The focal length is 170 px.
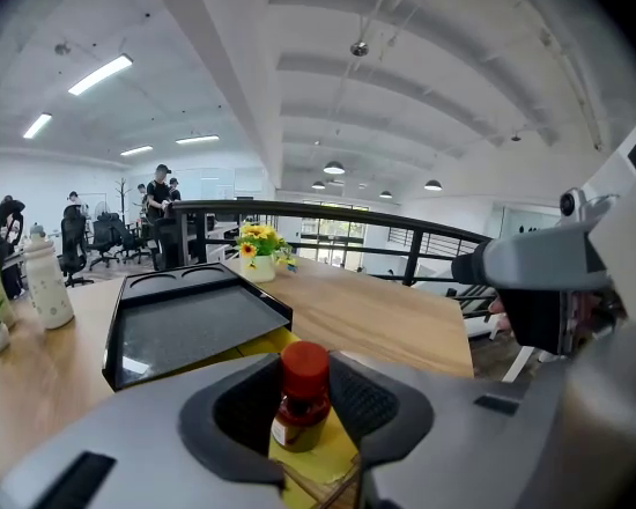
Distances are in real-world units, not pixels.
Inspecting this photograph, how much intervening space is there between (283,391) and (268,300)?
0.154 m

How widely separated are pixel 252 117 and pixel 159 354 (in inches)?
99.38

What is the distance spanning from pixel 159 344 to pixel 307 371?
0.158m

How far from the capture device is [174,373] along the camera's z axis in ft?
0.333

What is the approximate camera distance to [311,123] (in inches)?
154.56

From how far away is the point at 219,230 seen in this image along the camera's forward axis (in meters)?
1.602

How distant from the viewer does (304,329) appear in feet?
0.963

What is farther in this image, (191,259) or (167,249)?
(167,249)

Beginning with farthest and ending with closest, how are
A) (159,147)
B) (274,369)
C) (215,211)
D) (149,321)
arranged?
(159,147)
(215,211)
(149,321)
(274,369)

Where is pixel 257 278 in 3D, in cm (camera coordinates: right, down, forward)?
(-16.4, 6.3, 45.1)

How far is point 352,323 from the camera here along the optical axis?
0.327 m

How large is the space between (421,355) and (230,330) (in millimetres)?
293

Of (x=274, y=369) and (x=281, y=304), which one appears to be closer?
(x=274, y=369)

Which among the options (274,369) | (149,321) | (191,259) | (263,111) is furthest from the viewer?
(263,111)

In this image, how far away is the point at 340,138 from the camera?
14.582 ft

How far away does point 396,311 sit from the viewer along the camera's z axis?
38.9cm

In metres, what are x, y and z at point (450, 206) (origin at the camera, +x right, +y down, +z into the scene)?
(4.232, -1.589, 4.889)

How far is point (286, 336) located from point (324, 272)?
44.0 cm

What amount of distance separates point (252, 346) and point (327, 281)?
0.386 meters

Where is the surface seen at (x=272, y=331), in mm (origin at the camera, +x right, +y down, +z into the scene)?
(-56, 95, 199)

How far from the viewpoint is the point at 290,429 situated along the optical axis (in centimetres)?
9.1

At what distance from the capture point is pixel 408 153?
4.689 m

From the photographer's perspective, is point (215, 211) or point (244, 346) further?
point (215, 211)
